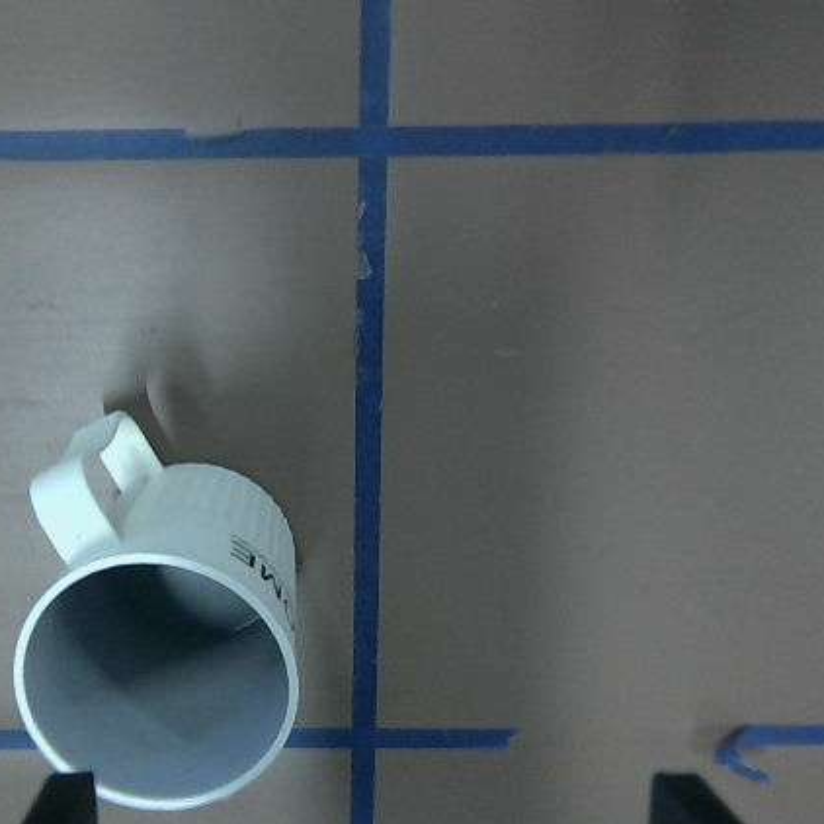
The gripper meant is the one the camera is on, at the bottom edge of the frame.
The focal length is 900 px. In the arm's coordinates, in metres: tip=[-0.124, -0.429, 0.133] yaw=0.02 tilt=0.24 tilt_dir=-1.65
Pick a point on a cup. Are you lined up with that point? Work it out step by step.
Cup: at (145, 701)
Spot straight below the gripper: (341, 461)
Offset right in the image ≈ -0.067 m
Offset up in the image ≈ -0.070 m
Image right, in the arm's axes = (cos(yaw), sin(yaw)) = (cos(0.02), sin(0.02)) = (1.000, 0.020)
Image up, in the arm's axes = (-sin(yaw), cos(yaw)) = (-0.020, 1.000)
Move = offset right × image right + offset up × image up = -0.067 × (1.000, 0.020) + (-0.070) × (-0.020, 1.000) = (-0.066, -0.071) m
Goal = tip + move = (-0.124, -0.429) + (-0.066, -0.071) = (-0.190, -0.500) m
Length of the move = √((-0.066)² + (-0.071)²) = 0.097 m
Lined up (within 0.02 m)? 0.097 ≥ 0.02, so no
